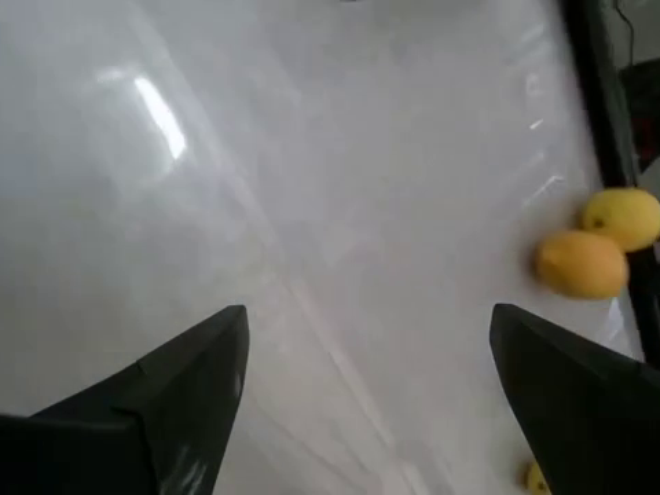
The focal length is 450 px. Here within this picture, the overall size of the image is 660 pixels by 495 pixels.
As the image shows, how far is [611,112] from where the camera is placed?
1.257 feet

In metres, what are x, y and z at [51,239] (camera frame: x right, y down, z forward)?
(-0.129, -0.004, 0.202)

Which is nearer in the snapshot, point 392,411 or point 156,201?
point 156,201

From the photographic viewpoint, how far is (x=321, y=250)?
27.6 centimetres

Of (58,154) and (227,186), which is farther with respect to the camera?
(227,186)

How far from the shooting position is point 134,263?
0.221m

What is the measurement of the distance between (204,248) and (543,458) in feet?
0.630

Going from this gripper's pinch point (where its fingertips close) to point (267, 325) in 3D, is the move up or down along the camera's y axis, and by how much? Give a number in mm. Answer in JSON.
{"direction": "down", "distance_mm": 27}

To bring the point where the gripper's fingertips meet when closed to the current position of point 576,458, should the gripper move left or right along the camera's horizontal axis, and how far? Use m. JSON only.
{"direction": "right", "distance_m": 0.033}

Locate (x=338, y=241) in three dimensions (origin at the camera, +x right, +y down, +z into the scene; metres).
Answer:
(0.005, -0.004, 0.282)

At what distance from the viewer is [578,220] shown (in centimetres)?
40.7

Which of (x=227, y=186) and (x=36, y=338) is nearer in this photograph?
(x=36, y=338)

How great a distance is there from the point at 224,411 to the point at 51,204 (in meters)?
0.163

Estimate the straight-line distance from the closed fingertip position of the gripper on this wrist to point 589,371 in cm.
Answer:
5.0

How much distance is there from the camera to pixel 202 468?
7.9 cm

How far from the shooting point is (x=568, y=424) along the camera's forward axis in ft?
0.254

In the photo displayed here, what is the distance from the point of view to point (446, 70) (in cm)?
31.5

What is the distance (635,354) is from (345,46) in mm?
431

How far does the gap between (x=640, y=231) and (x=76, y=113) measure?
0.403m

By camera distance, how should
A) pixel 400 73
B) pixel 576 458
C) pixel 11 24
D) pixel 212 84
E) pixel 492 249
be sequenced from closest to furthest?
pixel 576 458, pixel 11 24, pixel 212 84, pixel 400 73, pixel 492 249

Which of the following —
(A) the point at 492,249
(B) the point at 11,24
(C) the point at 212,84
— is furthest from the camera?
(A) the point at 492,249

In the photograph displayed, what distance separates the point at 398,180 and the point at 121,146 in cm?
17.1

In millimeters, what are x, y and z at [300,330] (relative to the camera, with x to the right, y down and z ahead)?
(-18, 51, 273)

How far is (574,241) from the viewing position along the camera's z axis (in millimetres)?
349

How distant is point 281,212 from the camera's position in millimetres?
260

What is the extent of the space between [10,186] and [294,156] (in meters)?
0.141

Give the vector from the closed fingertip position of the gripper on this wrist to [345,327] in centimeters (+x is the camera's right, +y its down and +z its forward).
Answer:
(0.1, 3.3, 18.0)
